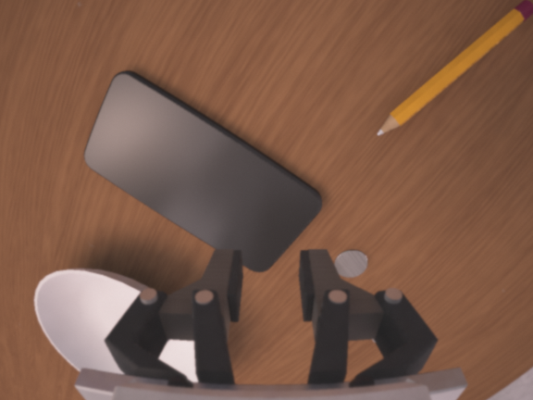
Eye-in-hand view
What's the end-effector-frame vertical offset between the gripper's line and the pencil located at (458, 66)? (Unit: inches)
Up: 2.6 inches.

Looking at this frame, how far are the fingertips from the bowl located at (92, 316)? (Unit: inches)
Approx. 10.7 inches.

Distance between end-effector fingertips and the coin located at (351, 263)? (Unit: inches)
Approx. 5.5 inches.

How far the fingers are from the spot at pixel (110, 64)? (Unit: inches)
Approx. 6.7 inches.

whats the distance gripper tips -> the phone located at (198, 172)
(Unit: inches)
Approx. 4.5 inches.

